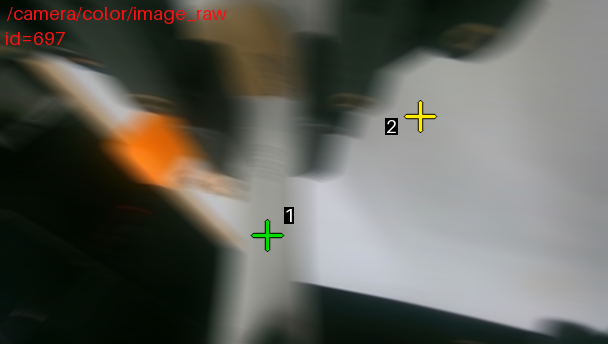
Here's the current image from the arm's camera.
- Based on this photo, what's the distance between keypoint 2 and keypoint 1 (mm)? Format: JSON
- {"estimate_mm": 157}
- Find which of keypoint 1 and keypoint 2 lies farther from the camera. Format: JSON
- {"estimate": "keypoint 2"}
